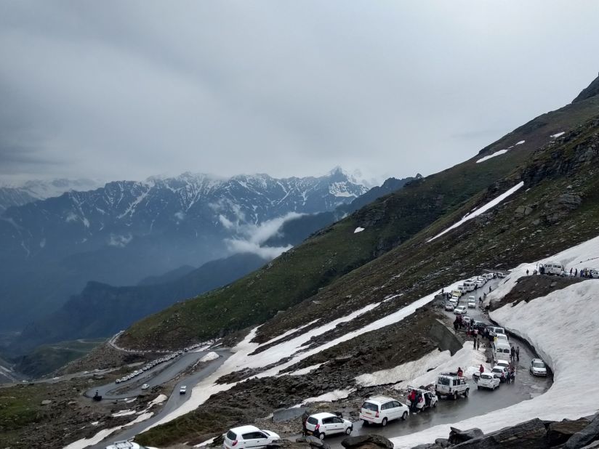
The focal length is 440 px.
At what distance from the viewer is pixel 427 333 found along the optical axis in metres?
39.9

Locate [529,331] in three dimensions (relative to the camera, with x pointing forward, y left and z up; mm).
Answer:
(35479, -18506, -8637)

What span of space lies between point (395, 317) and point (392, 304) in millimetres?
7972

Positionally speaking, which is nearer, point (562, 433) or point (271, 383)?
point (562, 433)

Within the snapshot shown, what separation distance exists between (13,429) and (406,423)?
6162cm

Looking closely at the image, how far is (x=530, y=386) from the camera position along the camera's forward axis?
2726 cm

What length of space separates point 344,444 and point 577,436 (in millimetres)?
9566

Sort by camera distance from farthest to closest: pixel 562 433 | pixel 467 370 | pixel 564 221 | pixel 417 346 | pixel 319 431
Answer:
1. pixel 564 221
2. pixel 417 346
3. pixel 467 370
4. pixel 319 431
5. pixel 562 433

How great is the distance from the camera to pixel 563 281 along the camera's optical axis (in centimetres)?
3861

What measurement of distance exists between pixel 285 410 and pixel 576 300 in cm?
2276

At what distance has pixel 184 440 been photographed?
31597 mm

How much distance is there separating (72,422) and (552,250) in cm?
6711

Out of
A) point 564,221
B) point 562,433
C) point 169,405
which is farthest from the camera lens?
point 564,221

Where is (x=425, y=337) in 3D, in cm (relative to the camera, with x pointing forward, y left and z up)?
(3935, -1125, -1010)

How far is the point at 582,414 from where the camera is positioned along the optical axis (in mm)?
18427

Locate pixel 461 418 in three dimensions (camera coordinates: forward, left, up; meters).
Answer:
(23.49, -8.61, -10.36)

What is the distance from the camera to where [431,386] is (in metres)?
29.6

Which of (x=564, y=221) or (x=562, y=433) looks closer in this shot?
(x=562, y=433)

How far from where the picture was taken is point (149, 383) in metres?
77.1

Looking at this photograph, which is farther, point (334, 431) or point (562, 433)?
point (334, 431)

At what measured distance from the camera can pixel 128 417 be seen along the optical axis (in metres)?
52.6

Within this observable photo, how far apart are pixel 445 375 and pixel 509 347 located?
28.0 feet

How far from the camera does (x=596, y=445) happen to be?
11.5 metres
